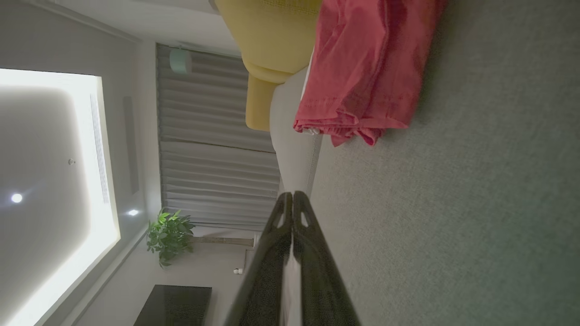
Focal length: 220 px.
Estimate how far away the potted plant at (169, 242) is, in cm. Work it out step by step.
Physical size ≈ 77.1 cm
Edges: (168, 265), (171, 214)
Size in pixels = √((171 − 168)² + (265 − 214)²) = 51 px
Depth = focal length × physical size ÷ size in pixels = 220 × 77.1 ÷ 51 = 332.6 cm
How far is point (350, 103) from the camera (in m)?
0.166
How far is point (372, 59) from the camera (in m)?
0.164
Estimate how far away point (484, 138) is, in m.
0.122
